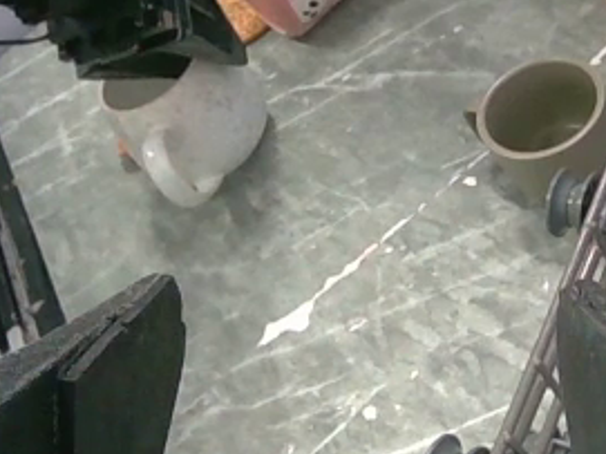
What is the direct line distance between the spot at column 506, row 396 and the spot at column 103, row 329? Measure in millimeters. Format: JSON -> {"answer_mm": 322}
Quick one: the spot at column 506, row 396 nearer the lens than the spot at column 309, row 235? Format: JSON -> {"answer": true}
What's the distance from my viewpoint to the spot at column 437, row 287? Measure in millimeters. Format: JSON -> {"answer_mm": 467}
